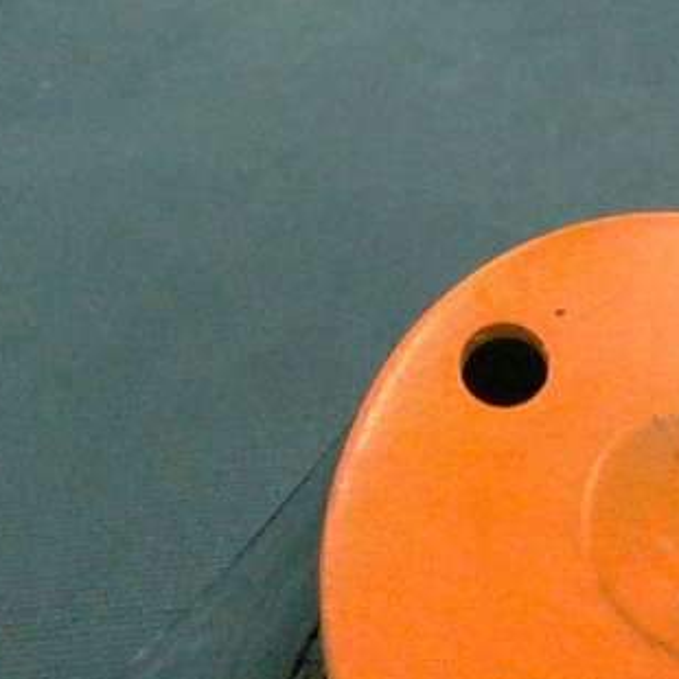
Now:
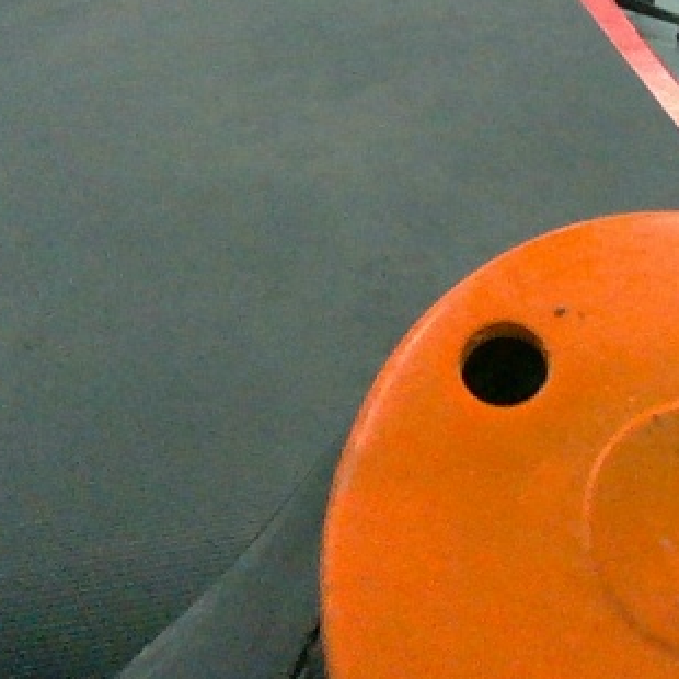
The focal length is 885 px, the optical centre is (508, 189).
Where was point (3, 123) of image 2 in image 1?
[240, 122]
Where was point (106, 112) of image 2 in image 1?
[360, 104]
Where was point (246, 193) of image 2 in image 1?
hidden
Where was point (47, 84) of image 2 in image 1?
[280, 59]
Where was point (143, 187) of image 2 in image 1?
[434, 231]
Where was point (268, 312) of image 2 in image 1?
hidden
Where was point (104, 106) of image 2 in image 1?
[354, 93]
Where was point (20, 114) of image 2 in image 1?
[258, 108]
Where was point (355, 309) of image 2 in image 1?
out of view
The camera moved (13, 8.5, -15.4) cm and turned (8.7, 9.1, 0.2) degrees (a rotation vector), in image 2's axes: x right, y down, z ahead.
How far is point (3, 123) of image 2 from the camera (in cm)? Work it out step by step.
Same point in image 1: (240, 122)
Lens distortion: small
Without the rotation = (240, 122) rotated by (-8.7, -9.1, -0.2) degrees = (77, 258)
Parallax in y = 258 − 123 = 135 px
Pixels from centre = 258 − 189 = 69 px
Depth = (focal length × move down − pixels from centre × move ahead) / parallax = (885 × 8.5 − 69 × (-15.4)) / 135 = (7522.5 − (-1062.6)) / 135 = 8585.1 / 135 = 63.6 cm
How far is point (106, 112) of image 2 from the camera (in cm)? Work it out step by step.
Same point in image 1: (360, 104)
Lens distortion: small
Without the rotation = (360, 104) rotated by (-8.7, -9.1, -0.2) degrees = (211, 239)
Parallax in y = 239 − 112 = 127 px
Pixels from centre = 239 − 189 = 50 px
Depth = (focal length × move down − pixels from centre × move ahead) / parallax = (885 × 8.5 − 50 × (-15.4)) / 127 = (7522.5 − (-770)) / 127 = 8292.5 / 127 = 65.3 cm
